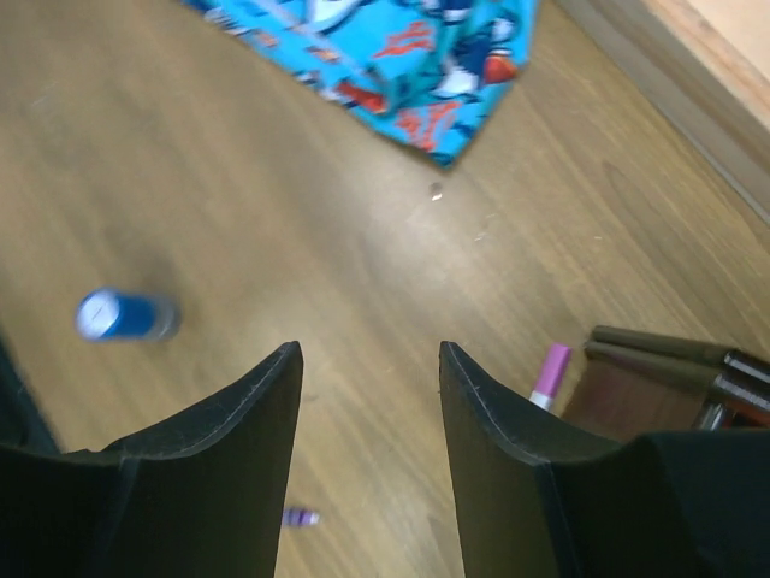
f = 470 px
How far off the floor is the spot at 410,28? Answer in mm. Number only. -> 17
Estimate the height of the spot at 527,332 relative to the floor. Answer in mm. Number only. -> 0
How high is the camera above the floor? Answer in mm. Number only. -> 292
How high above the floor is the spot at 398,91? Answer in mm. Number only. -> 24
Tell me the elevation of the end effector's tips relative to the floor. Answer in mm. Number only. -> 144
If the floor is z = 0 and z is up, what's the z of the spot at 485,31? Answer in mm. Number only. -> 17
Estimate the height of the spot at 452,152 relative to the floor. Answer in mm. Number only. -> 16
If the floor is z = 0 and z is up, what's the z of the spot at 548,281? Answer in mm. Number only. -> 0
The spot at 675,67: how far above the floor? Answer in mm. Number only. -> 34
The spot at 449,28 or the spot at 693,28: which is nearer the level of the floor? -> spot at 449,28
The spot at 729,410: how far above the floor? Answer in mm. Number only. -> 140
